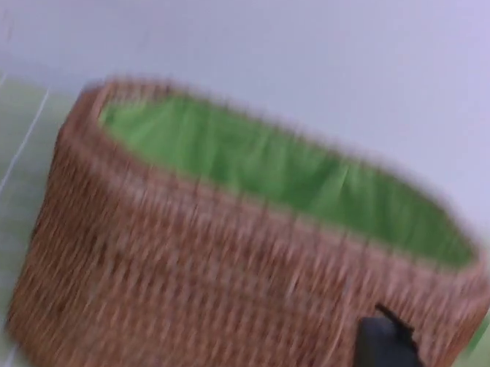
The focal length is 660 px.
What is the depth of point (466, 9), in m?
0.710
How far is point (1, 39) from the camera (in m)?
0.751
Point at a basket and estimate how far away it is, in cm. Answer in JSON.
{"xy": [197, 289], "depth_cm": 34.3}
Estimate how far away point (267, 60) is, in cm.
75.2
